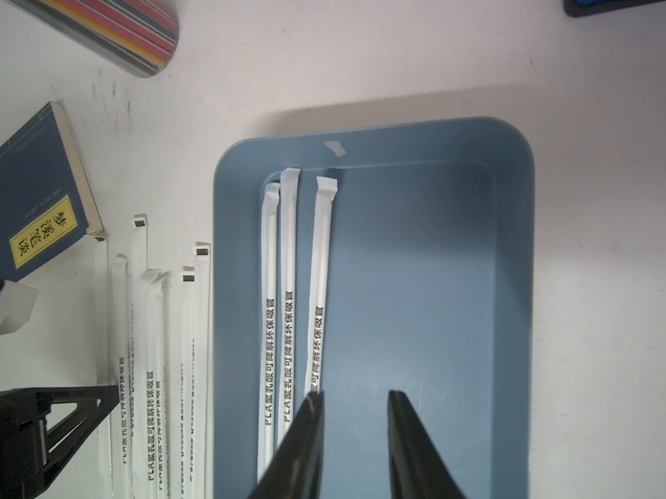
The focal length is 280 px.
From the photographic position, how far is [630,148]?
148 millimetres

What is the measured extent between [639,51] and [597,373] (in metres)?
0.172

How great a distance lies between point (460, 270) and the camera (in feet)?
0.574

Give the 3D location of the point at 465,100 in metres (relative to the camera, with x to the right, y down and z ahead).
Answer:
(0.085, -0.088, 0.173)

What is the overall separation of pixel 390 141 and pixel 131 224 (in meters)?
0.230

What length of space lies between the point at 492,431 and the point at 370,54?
24.3 centimetres

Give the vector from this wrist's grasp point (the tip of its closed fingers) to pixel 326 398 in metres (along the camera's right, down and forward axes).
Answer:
(-0.010, 0.049, 0.106)

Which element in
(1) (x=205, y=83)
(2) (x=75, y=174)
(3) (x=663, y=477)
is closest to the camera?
(3) (x=663, y=477)

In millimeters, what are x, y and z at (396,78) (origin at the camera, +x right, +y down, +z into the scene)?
(43, -107, 185)

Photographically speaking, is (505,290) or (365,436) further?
(365,436)

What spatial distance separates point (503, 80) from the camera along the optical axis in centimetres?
16.7

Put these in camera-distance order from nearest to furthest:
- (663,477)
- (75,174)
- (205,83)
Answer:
1. (663,477)
2. (205,83)
3. (75,174)

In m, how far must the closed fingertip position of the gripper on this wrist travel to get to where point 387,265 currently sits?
0.105

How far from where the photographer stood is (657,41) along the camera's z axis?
14.4 cm

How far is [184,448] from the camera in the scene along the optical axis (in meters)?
0.241

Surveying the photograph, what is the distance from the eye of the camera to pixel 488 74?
169mm

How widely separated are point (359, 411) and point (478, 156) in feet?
0.578

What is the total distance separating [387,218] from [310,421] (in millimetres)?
132

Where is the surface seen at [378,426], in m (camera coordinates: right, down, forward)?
(0.032, 0.114, 0.192)

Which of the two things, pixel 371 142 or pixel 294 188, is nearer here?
pixel 371 142

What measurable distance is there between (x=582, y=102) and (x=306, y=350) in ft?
0.745

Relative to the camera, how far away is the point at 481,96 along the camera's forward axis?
17.0cm

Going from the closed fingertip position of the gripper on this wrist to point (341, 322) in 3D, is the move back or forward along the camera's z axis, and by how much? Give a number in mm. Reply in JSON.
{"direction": "forward", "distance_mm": 102}

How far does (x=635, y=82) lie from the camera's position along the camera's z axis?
147 mm

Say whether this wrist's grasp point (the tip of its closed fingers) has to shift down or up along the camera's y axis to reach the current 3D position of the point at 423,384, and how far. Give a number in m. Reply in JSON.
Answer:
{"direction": "down", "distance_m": 0.033}

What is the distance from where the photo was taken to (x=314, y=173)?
0.200 m

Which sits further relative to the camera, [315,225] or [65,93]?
[65,93]
